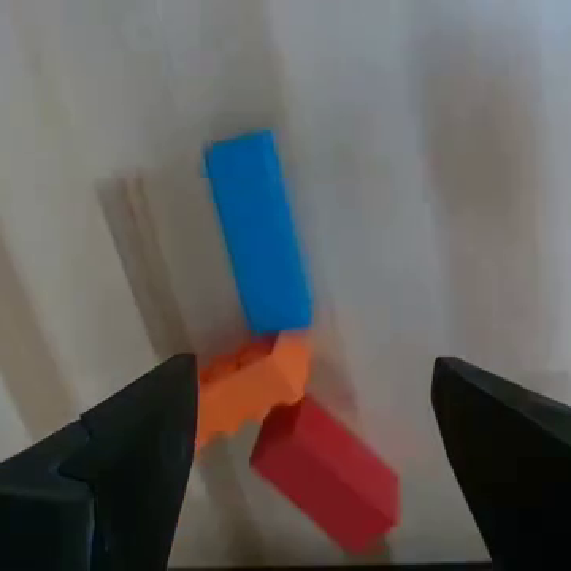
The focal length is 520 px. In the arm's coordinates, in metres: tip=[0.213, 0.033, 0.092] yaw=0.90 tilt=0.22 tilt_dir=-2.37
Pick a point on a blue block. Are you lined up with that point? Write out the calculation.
Blue block: pixel (243, 164)
Going straight down, the gripper lands at: (353, 256)
Gap right in the image ≈ -0.038 m
Gap up in the image ≈ 0.036 m
Image right, in the arm's axes = (cos(yaw), sin(yaw)) = (cos(0.90), sin(0.90)) = (0.622, 0.783)
Image up, in the arm's axes = (-sin(yaw), cos(yaw)) = (-0.783, 0.622)
Move = gap right × image right + gap up × image up = -0.038 × (0.622, 0.783) + 0.036 × (-0.783, 0.622) = (-0.052, -0.007) m
New position = tip + move = (0.213, 0.033) + (-0.052, -0.007) = (0.161, 0.026) m
Distance to move = √((-0.052)² + (-0.007)²) = 0.052 m
Lined up (within 0.02 m)? 0.052 ≥ 0.02, so no
